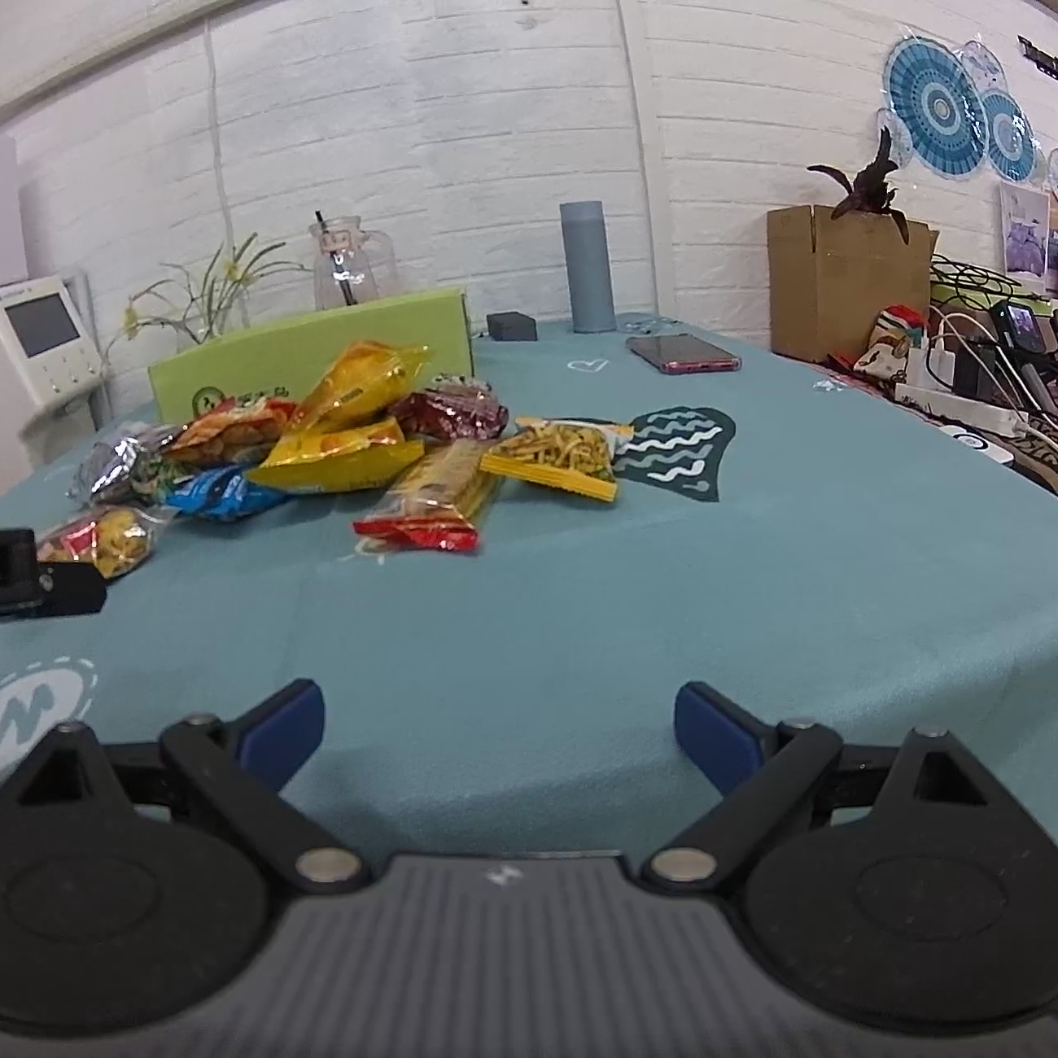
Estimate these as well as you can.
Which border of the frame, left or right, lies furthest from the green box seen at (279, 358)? right
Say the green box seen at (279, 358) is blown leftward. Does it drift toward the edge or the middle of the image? the edge
